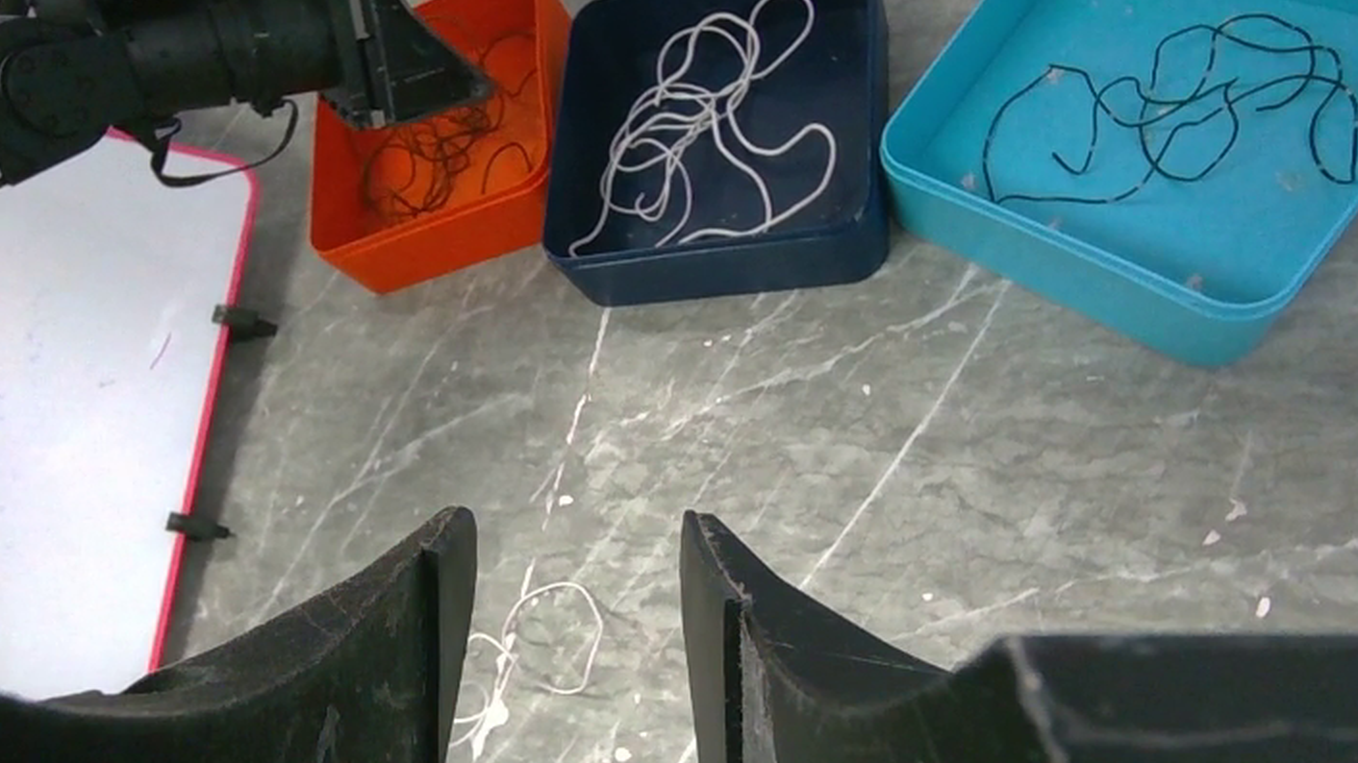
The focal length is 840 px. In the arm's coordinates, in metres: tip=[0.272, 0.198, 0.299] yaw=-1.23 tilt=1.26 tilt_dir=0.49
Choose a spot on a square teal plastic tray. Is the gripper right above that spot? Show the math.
Square teal plastic tray: at (1174, 291)
Going straight down, the gripper lands at: (847, 659)
Gap right in the picture ≈ 0.152 m
Gap up in the picture ≈ 0.133 m
Picture right, in the arm's axes = (cos(yaw), sin(yaw)) = (cos(-1.23), sin(-1.23)) = (0.334, -0.942)
Picture up, in the arm's axes = (-sin(yaw), cos(yaw)) = (0.942, 0.334)
Move = gap right × picture right + gap up × picture up = 0.152 × (0.334, -0.942) + 0.133 × (0.942, 0.334) = (0.176, -0.099) m
Target = tip + move = (0.272, 0.198) + (0.176, -0.099) = (0.448, 0.099) m
Length of the move = √(0.176² + (-0.099)²) = 0.202 m
Lined up (within 0.02 m)? 0.202 ≥ 0.02, so no
